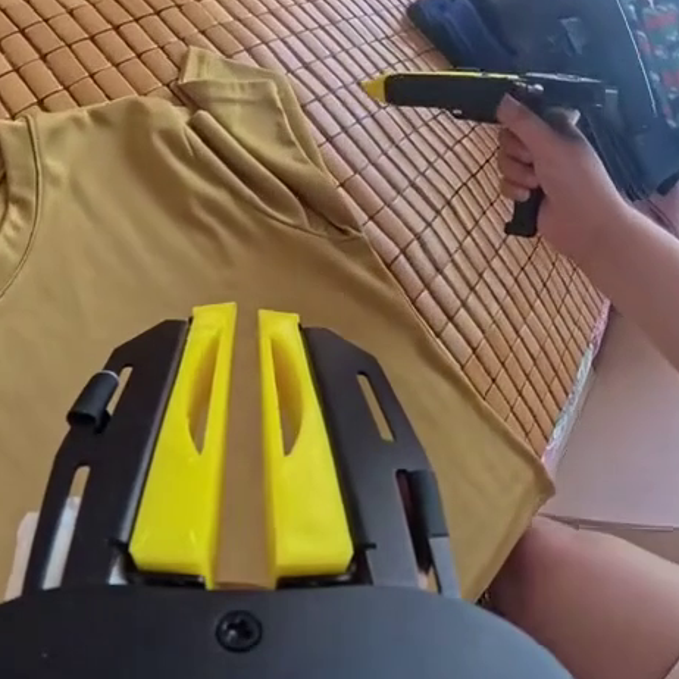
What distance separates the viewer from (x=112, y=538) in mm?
57

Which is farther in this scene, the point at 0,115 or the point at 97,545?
the point at 0,115

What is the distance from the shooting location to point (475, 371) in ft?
1.25

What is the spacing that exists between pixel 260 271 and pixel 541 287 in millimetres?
353

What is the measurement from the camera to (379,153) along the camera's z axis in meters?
0.37

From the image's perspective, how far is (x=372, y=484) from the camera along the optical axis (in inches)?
3.00

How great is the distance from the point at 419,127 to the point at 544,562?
556 mm

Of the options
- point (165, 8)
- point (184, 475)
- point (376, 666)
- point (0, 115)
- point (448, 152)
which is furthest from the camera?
point (448, 152)

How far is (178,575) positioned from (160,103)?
0.984 ft

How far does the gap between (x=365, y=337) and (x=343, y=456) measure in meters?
0.24

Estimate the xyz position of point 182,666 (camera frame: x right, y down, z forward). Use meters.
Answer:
(-0.018, 0.043, 0.042)

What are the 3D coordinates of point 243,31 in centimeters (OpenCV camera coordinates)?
(-7.9, -29.1, 31.7)

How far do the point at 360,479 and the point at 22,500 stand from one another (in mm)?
219

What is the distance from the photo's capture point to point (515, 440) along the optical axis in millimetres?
393

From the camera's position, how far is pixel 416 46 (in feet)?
1.49

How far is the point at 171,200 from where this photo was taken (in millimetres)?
258

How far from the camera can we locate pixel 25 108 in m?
0.21

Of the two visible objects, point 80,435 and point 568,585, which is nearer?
point 80,435

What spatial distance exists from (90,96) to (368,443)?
31.1 cm

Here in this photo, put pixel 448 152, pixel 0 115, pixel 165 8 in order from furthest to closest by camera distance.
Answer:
1. pixel 448 152
2. pixel 165 8
3. pixel 0 115

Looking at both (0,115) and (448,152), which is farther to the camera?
(448,152)

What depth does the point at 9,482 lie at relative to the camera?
178 mm

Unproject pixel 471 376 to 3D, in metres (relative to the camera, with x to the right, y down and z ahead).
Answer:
(0.121, 0.035, 0.376)
